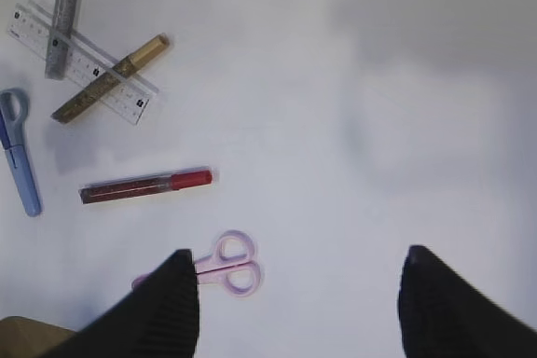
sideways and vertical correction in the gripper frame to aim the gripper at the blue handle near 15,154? left: 26.2 cm, down: 10.0 cm
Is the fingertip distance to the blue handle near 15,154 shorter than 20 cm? no
